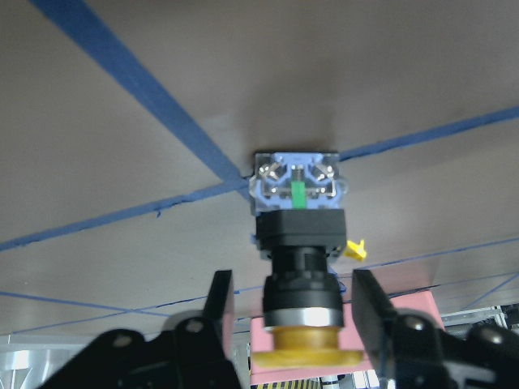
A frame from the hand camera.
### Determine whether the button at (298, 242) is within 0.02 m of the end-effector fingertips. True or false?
false

